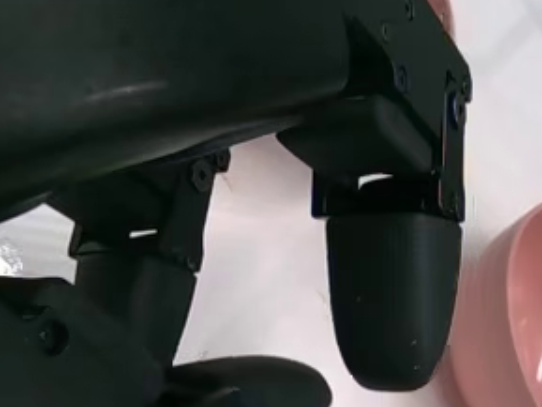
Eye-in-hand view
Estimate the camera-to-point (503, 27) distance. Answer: Around 43.8 cm.
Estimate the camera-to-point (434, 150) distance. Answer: Around 13.5 cm.
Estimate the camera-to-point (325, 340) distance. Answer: Around 28.1 cm.
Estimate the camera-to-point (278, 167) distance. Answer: Around 29.7 cm.
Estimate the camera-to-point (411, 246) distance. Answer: Around 13.6 cm.
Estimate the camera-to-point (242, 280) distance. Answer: Around 26.8 cm.
